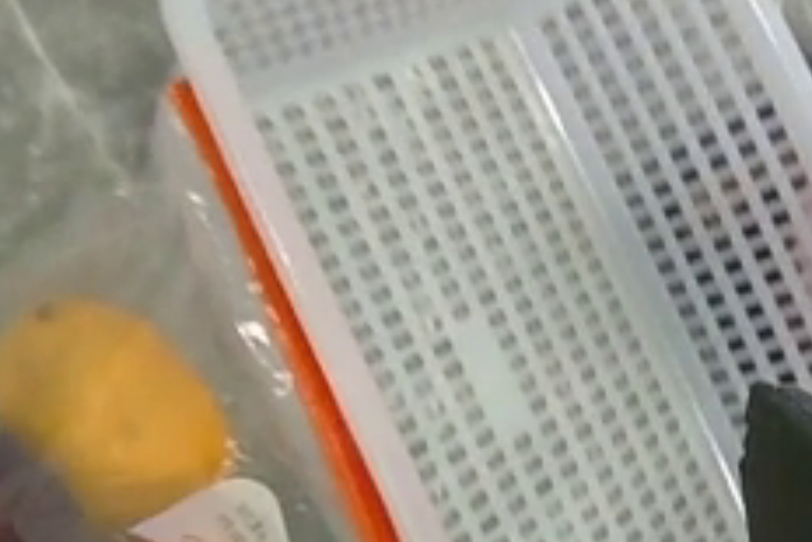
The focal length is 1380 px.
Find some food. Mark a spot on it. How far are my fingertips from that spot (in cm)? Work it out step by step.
Where the fingertips would meet: pixel (346, 409), depth ≈ 14.9 cm
Food: pixel (92, 386), depth ≈ 36.9 cm
Forward = object depth - fingertip depth = 36.9 - 14.9 = 22.0 cm
Right of the fingertips ≈ -7.7 cm
Down from the fingertips ≈ 2.0 cm
Distance = √(forward² + right² + down²) = √(22.0² + (-7.7)² + 2.0²) = 23.4 cm
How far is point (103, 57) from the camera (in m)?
0.49
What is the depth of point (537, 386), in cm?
54.8
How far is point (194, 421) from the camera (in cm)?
37.9
